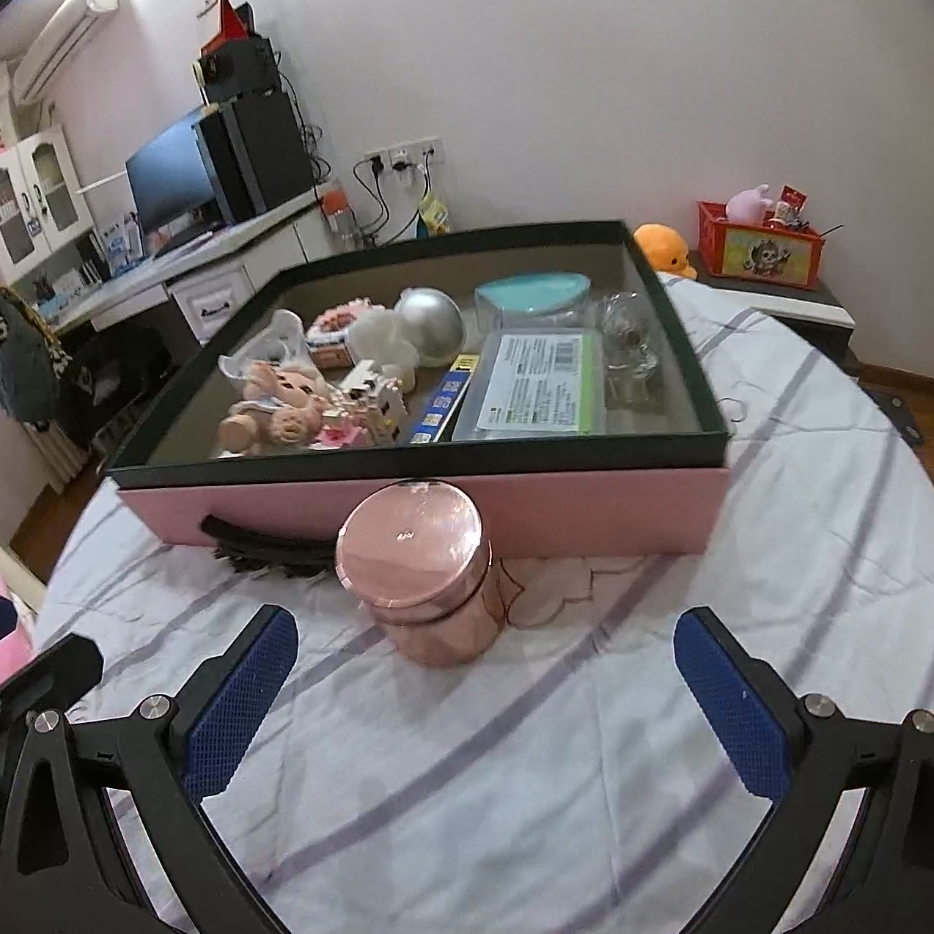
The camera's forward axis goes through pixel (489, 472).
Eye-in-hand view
Q1. With the camera at the origin and axes x right, y down, z forward, what are the coordinates of the copper lid in metres?
A1. (-0.020, 0.019, 0.125)

Q2. xyz of the orange plush relative to the camera, in metres, axes x right, y down, z forward.
A2. (0.433, -0.537, 0.897)

